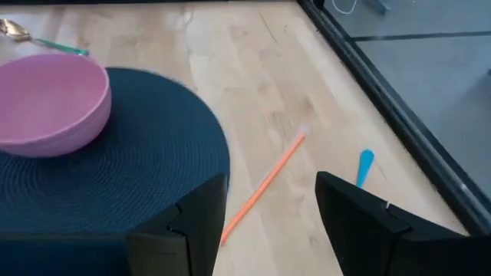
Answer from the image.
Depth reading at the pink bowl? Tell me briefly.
The camera is 34.5 cm from the pink bowl.

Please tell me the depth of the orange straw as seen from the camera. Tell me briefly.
It's about 33.8 cm away.

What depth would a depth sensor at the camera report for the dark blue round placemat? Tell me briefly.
The camera is 34.7 cm from the dark blue round placemat.

